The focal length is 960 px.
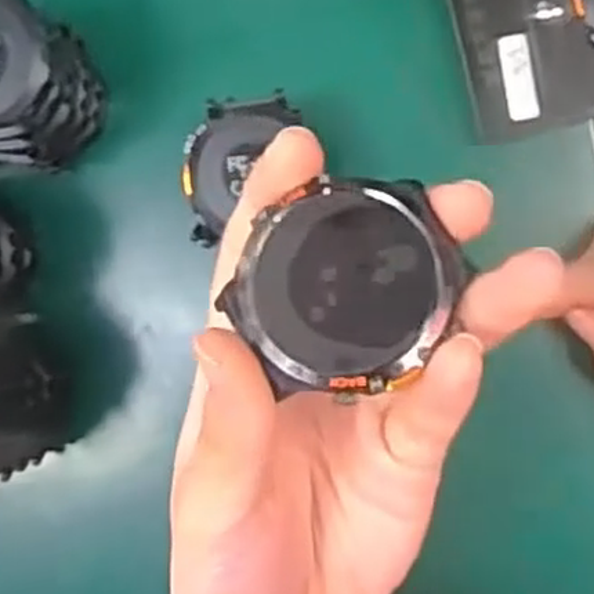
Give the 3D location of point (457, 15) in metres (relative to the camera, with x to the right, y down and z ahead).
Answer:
(0.059, -0.102, 0.345)

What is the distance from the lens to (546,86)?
1.114ft

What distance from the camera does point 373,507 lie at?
24.9 cm

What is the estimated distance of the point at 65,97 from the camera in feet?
1.156

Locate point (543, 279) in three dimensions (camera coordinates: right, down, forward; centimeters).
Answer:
(5.1, -0.4, 19.6)

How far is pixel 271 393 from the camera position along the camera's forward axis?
21.5 centimetres

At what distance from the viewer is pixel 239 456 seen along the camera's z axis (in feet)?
0.721

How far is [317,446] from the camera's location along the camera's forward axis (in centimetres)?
25.6

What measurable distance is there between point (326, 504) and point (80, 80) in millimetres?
196

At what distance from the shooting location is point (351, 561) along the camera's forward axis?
0.835ft

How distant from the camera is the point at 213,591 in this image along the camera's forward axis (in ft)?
0.779

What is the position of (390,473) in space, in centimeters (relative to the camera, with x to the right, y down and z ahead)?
(2.4, 4.4, 24.1)

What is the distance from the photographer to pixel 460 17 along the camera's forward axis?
34.5 cm

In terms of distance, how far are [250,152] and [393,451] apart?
14.1 cm
